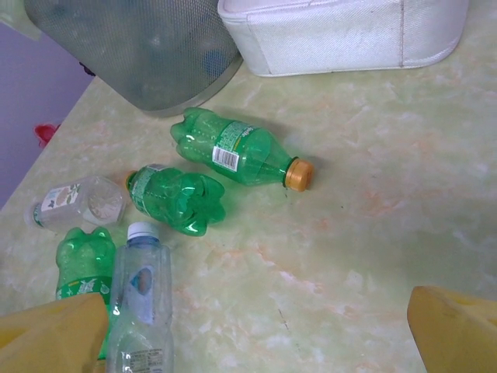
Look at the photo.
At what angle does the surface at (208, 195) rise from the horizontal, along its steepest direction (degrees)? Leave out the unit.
74
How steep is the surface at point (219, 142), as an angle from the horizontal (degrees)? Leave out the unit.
15
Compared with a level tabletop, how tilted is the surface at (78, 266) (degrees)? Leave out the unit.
29
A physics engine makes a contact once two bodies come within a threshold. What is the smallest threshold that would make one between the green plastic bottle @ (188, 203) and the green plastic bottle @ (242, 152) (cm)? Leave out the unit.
1.1
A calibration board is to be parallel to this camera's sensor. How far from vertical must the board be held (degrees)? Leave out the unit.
54
